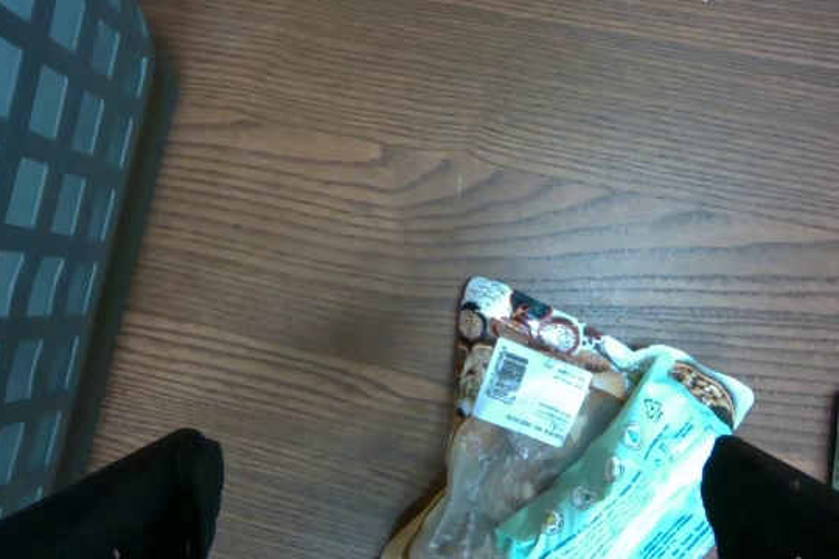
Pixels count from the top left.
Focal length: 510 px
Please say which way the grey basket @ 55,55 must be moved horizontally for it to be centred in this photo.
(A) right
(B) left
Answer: (A) right
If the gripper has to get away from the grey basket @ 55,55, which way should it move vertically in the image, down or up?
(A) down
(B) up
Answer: (A) down
